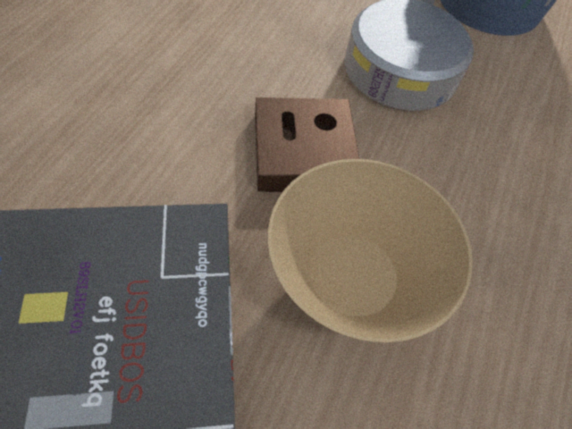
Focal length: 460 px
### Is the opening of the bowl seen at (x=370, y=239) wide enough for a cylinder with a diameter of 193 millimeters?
no

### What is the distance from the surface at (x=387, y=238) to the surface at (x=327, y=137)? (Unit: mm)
74

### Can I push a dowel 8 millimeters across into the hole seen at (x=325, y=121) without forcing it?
yes

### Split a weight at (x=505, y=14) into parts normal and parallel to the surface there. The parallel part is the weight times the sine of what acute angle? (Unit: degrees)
84

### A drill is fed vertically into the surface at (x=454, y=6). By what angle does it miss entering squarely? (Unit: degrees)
84

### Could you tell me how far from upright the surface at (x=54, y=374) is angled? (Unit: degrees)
90

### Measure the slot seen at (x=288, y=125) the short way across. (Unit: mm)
8

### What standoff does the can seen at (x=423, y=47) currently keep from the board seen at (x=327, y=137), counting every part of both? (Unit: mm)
24

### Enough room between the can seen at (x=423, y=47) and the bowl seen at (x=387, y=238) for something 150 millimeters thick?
no

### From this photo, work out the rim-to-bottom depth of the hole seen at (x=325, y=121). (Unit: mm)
11

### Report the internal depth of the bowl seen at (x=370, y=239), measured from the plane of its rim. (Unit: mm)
38

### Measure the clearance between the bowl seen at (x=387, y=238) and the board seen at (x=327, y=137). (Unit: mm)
22

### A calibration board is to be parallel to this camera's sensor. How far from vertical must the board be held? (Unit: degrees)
58

